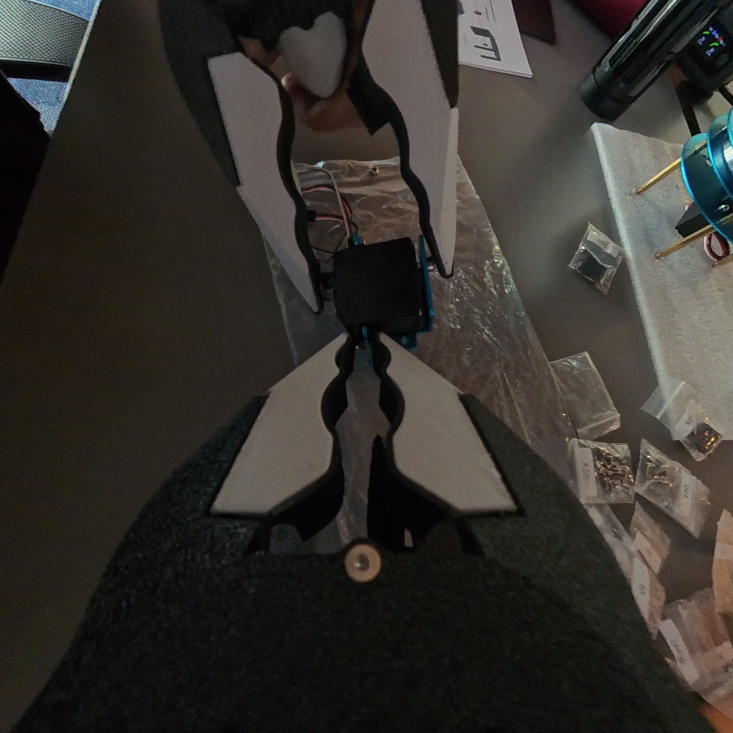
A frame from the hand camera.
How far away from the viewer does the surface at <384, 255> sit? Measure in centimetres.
approx. 14.6 cm
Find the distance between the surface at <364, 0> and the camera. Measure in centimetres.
approx. 12.2 cm
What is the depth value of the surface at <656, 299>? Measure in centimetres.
approx. 26.5 cm
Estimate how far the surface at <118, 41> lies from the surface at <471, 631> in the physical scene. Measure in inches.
approx. 14.3 in
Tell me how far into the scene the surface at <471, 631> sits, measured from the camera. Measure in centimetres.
approx. 4.4 cm
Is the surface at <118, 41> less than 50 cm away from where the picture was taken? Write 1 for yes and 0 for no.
1
